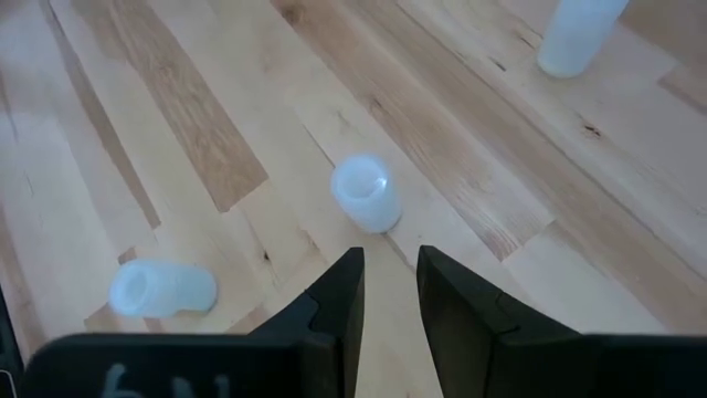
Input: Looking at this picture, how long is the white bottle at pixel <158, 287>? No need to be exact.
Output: 64 mm
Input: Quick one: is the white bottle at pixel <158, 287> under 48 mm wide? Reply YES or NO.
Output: YES
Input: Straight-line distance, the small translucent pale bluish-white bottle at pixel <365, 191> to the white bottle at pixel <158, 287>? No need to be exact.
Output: 129 mm
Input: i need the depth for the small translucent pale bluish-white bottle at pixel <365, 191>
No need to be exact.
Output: 188 mm
